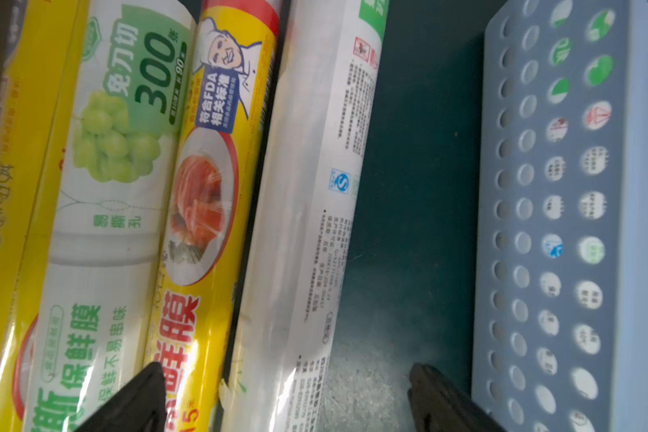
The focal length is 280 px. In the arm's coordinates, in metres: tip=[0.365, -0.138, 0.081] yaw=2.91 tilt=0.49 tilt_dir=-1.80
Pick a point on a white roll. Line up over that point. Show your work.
White roll: at (272, 393)
Where the gripper would land: (291, 352)
Error right in the picture ≈ -0.008 m
Error up in the picture ≈ -0.016 m
Picture right, in the arm's axes = (cos(yaw), sin(yaw)) = (cos(2.91), sin(2.91)) = (-0.973, 0.230)
Picture up, in the arm's axes = (-sin(yaw), cos(yaw)) = (-0.230, -0.973)
Move = error right * picture right + error up * picture up = -0.008 * (-0.973, 0.230) + (-0.016) * (-0.230, -0.973) = (0.011, 0.014) m
New position = tip + move = (0.365, -0.138) + (0.011, 0.014) = (0.376, -0.124) m
Length of the move = sqrt(0.011^2 + 0.014^2) = 0.018 m
Lined up before the move (within 0.02 m)? 0.018 < 0.02, so yes
